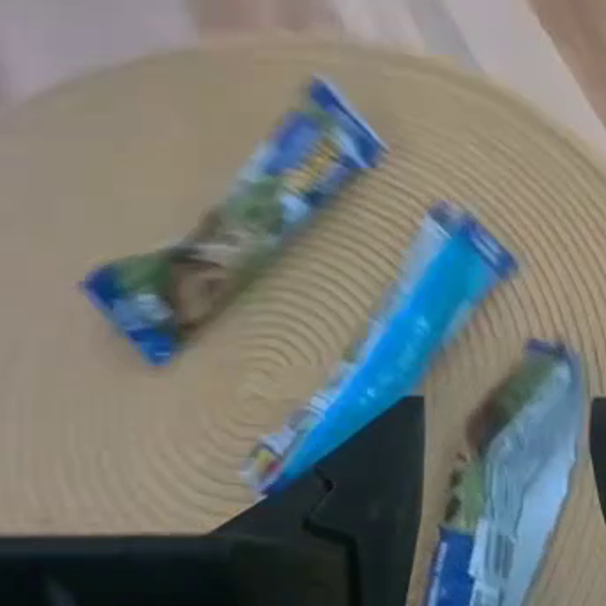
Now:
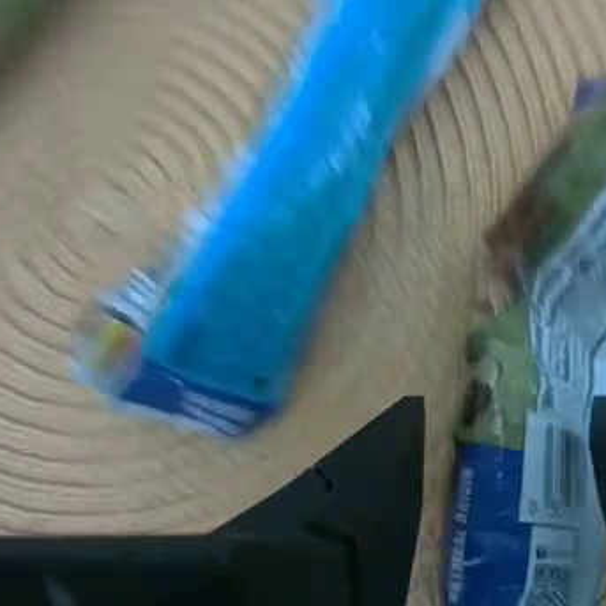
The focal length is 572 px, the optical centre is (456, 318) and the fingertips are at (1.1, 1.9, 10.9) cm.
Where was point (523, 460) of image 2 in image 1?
[474, 541]
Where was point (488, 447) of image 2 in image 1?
[456, 532]
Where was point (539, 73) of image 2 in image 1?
[507, 341]
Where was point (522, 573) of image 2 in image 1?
[467, 603]
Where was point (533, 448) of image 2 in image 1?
[480, 538]
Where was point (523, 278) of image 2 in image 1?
[484, 444]
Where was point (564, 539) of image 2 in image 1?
[493, 591]
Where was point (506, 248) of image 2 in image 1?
[476, 427]
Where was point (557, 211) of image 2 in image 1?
[505, 411]
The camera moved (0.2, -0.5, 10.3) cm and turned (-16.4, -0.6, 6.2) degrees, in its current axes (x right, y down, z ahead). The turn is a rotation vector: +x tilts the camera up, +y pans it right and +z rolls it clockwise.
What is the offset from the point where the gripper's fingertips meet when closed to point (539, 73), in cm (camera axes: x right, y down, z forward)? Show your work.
In image 1: (507, 341)
Lens distortion: small
Corrected for the turn = (507, 341) rotated by (16.4, 0.6, -6.2) degrees = (508, 168)
Parallax in y = 168 - 73 = 95 px
Pixels from centre = 168 - 318 = -150 px
Depth = (focal length × move down - pixels from centre × move ahead) / parallax = (572 × (-0.5) - (-150) × 10.3) / 95 = (-286 - (-1545)) / 95 = 1259 / 95 = 13.3 cm
Right of the camera = (x - centre x) × depth / focal length = (539 - 456) × 13.3 / 572 = 1.9 cm
Down from the camera = (y - centre y) × depth / focal length = (73 - 318) × 13.3 / 572 = -5.7 cm
Offset = (right, down, depth) - fingertips = (1.9, -5.7, 13.3) - (1.1, 1.9, 10.9) = (0.8, -7.6, 2.4) cm
Would closing now pinch that exact spot? no
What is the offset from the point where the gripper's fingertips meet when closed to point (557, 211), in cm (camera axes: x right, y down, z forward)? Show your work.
In image 1: (505, 411)
Lens distortion: small
Corrected for the turn = (505, 411) rotated by (16.4, 0.6, -6.2) degrees = (512, 240)
Parallax in x = 512 - 557 = -45 px
Pixels from centre = 512 - 456 = 56 px
Depth = (focal length × move right - pixels from centre × move ahead) / parallax = (572 × 0.2 - 56 × 10.3) / (-45) = (114.4 - 576.8) / (-45) = -462.4 / (-45) = 10.3 cm
Right of the camera = (x - centre x) × depth / focal length = (557 - 456) × 10.3 / 572 = 1.8 cm
Down from the camera = (y - centre y) × depth / focal length = (211 - 318) × 10.3 / 572 = -1.9 cm
Offset = (right, down, depth) - fingertips = (1.8, -1.9, 10.3) - (1.1, 1.9, 10.9) = (0.7, -3.8, -0.6) cm
Would closing now pinch that exact spot? no
